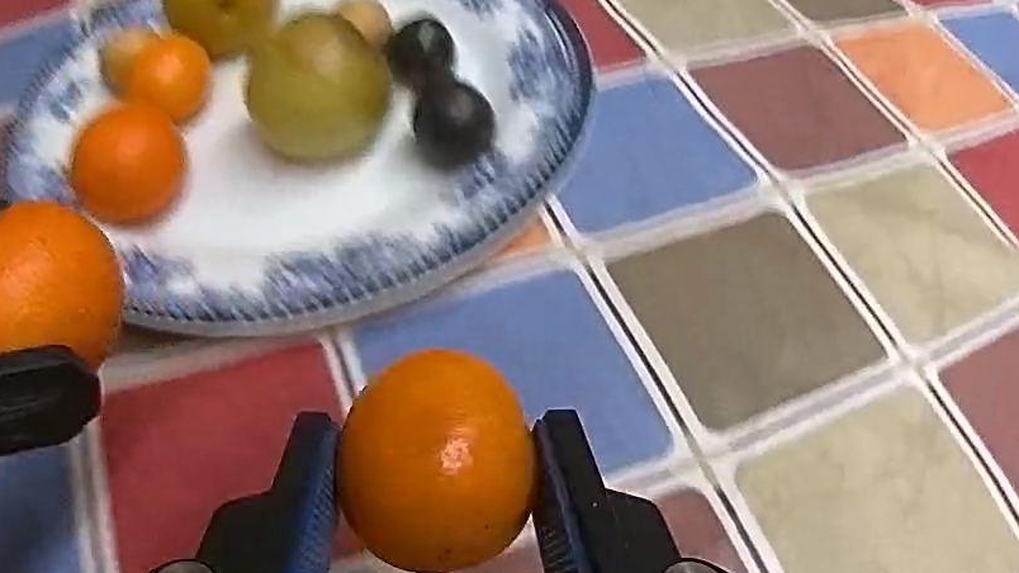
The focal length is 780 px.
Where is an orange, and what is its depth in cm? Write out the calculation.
Position in the image: (434, 440)
Edges: (437, 350), (437, 572)
Size in pixels = 572 − 350 = 222 px
Actual size ≈ 3.3 cm
Distance = focal length × actual size / size in pixels = 780 × 3.3 / 222 = 11.6 cm
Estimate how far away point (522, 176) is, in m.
0.234
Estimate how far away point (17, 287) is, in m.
0.114
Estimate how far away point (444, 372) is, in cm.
11.4
